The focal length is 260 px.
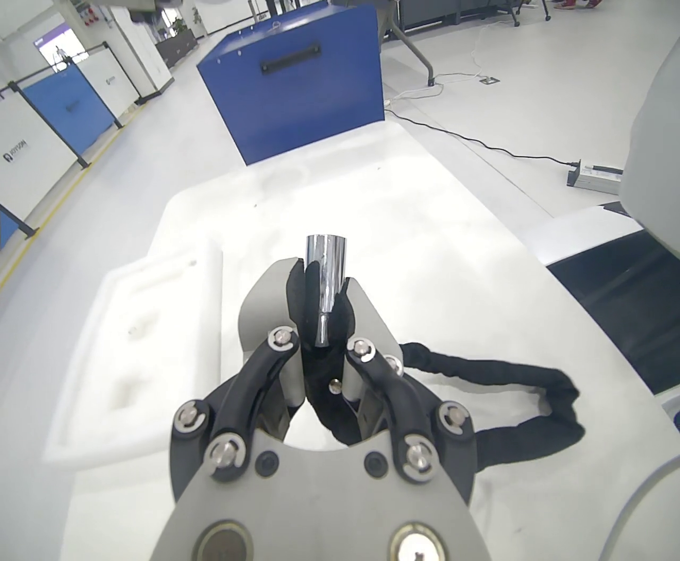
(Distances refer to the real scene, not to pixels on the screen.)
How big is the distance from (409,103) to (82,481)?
2651 millimetres

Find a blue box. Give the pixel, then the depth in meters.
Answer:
(296, 78), 0.569 meters

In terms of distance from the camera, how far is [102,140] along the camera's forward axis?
367.5cm

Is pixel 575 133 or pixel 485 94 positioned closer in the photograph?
pixel 575 133

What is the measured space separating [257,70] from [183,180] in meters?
1.95

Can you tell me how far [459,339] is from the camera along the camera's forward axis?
25.9 centimetres

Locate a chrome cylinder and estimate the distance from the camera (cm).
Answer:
(325,282), 11.8 cm

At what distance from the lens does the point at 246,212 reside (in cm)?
51.0

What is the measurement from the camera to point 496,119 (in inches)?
62.57

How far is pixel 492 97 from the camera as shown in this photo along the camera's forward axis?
177.5cm

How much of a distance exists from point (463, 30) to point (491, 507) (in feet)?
15.40

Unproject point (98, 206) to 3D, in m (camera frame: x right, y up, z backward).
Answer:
(-2.136, 0.743, -2.282)

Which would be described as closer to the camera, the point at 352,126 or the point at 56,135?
the point at 352,126

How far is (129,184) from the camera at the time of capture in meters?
2.40

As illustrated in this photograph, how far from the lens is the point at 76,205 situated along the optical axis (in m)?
2.47

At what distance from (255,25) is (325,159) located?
2.661 ft

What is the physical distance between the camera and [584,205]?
104.6 cm

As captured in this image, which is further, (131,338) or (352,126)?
(352,126)

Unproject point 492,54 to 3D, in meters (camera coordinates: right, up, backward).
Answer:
(1.634, 2.256, -2.284)
